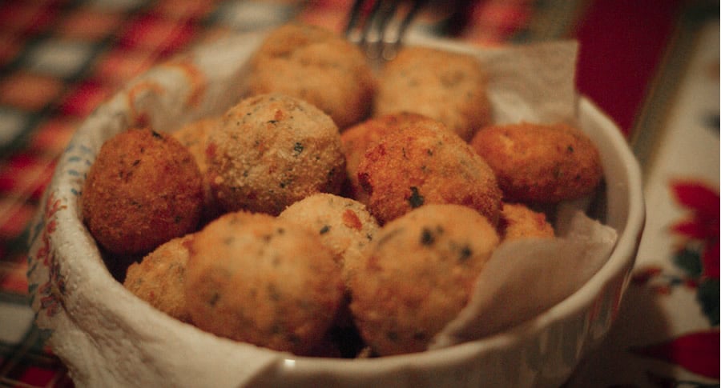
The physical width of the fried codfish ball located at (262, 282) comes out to four centimetres.
